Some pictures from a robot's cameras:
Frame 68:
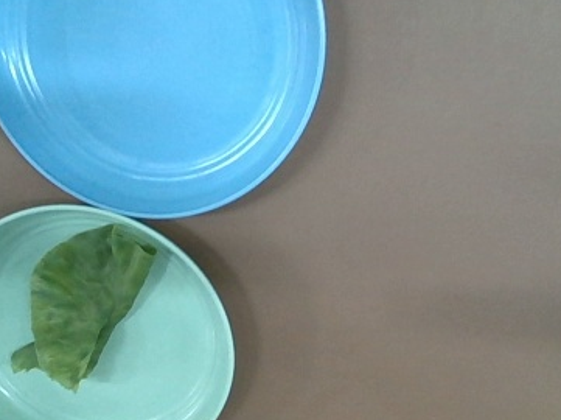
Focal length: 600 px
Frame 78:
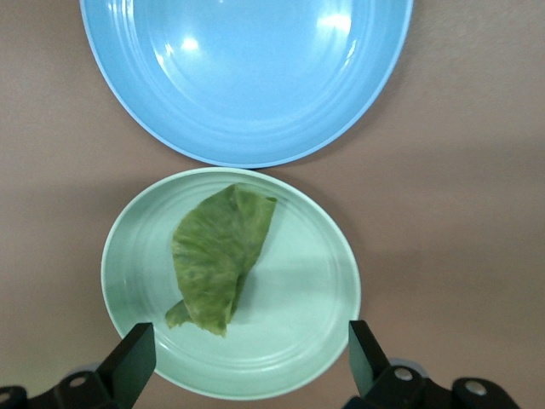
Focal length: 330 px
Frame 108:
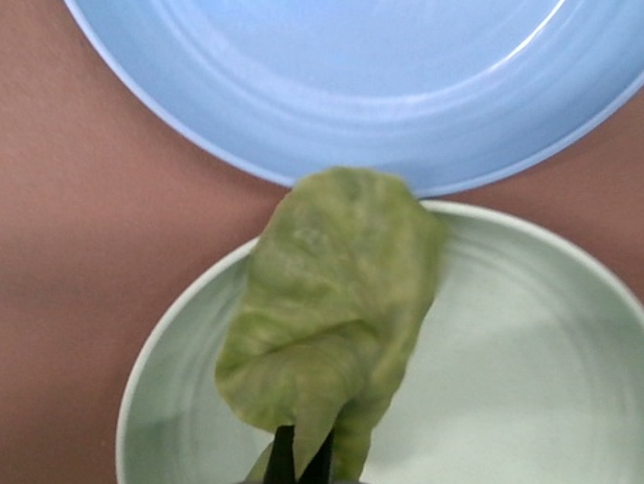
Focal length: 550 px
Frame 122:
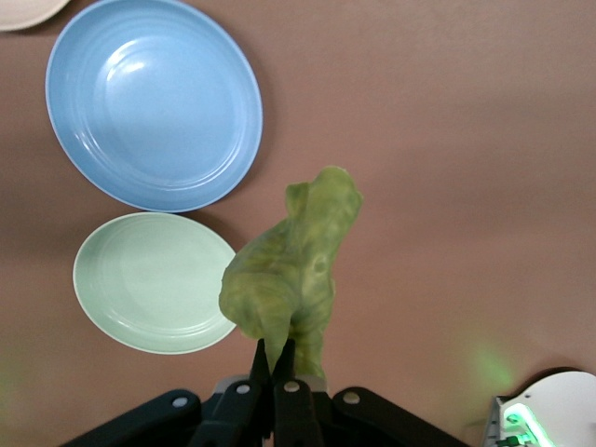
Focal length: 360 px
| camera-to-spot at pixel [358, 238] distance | 0.434 meters |
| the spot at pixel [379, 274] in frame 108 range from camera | 0.155 meters |
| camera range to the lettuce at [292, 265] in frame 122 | 0.154 meters |
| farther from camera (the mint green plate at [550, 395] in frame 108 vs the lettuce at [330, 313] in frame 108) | the mint green plate |
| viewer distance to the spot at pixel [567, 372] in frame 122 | 0.551 meters |
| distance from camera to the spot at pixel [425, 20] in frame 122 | 0.341 meters |
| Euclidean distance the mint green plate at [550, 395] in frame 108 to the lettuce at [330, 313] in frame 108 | 0.099 meters |
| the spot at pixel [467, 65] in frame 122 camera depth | 0.360 meters |
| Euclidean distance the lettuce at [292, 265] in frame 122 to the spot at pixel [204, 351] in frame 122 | 0.393 meters |
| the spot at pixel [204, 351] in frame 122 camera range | 0.491 meters |
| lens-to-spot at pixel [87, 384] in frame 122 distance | 0.502 meters |
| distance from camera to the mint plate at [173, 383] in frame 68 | 0.407 meters |
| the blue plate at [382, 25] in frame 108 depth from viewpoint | 0.171 meters |
